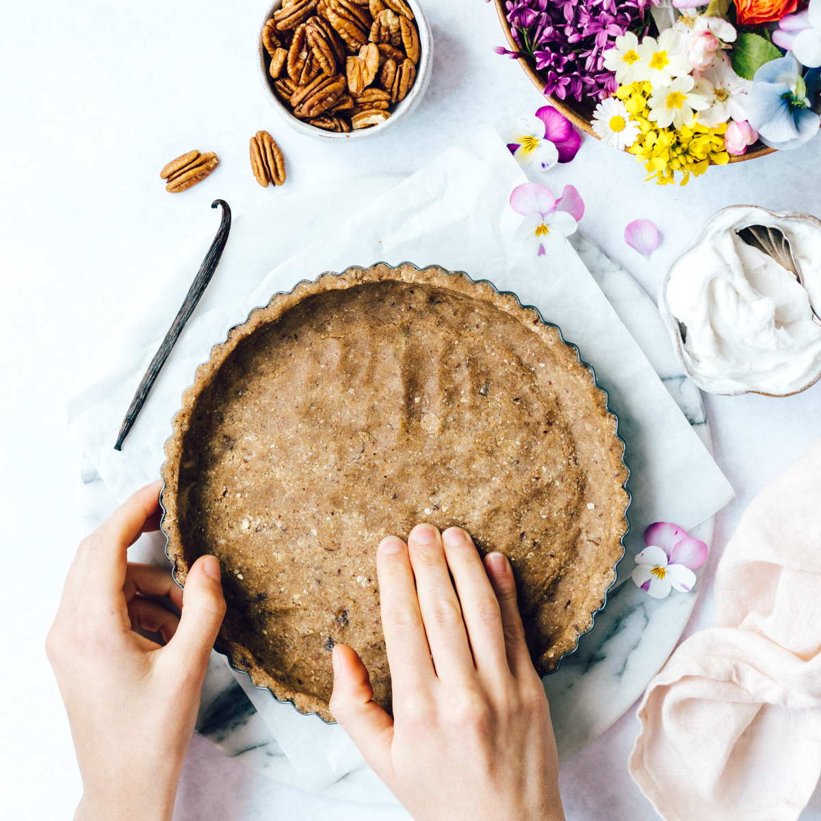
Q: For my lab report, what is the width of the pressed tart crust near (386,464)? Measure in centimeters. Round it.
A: 22 centimeters
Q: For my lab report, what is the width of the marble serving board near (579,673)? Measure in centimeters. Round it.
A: 32 centimeters
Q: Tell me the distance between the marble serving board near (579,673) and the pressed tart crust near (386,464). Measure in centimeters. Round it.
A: 15 centimeters
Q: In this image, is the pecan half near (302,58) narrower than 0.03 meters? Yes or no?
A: yes
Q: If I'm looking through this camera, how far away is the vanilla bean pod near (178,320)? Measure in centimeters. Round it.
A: 51 centimeters
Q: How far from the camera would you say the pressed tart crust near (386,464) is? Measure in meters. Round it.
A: 0.47 meters
